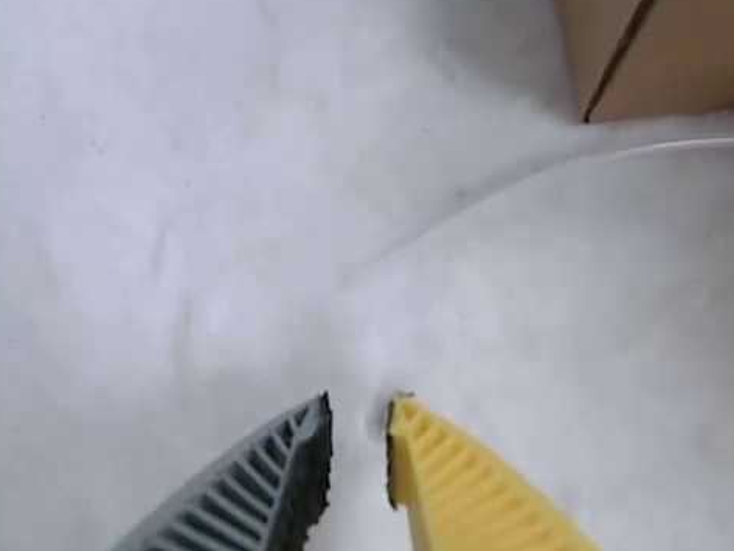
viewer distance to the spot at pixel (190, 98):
0.19 m
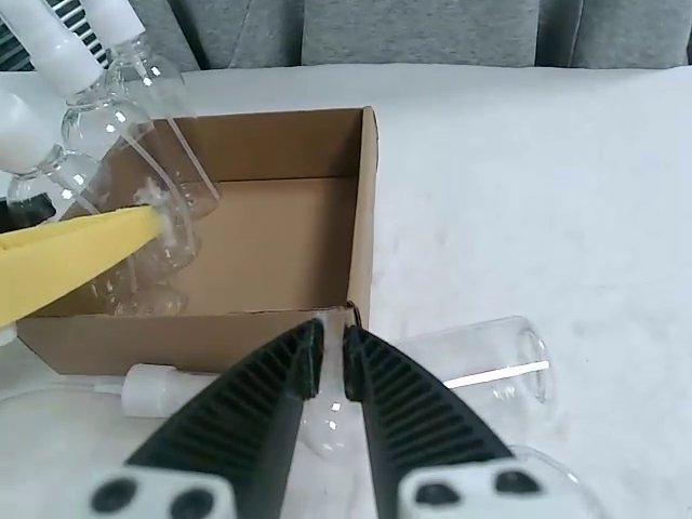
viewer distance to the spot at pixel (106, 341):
0.22 m
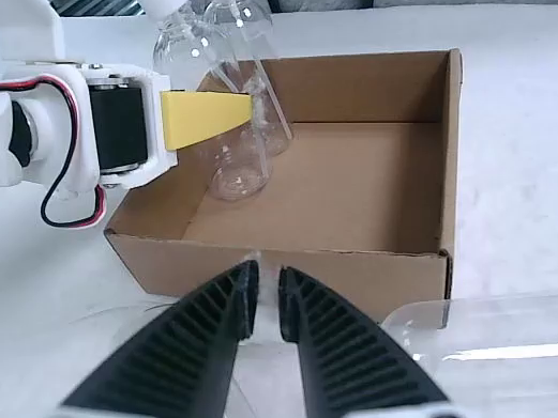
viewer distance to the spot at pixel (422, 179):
0.30 m
